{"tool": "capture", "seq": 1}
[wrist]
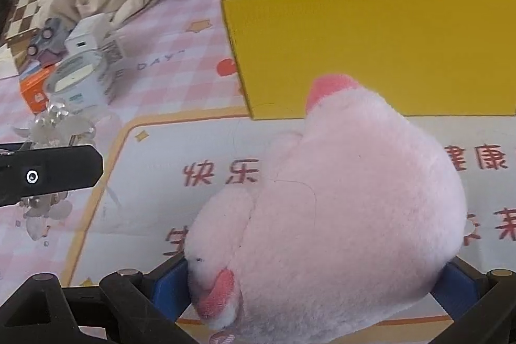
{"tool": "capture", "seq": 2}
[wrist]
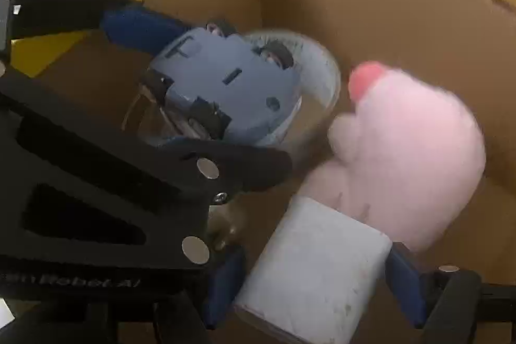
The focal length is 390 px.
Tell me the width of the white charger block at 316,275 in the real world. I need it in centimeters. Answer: 3.9
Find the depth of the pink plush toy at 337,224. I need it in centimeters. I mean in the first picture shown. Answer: 10.6
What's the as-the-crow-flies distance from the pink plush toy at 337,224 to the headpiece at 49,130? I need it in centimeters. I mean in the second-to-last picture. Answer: 15.1
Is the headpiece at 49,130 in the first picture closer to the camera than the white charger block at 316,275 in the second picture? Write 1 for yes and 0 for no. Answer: 0
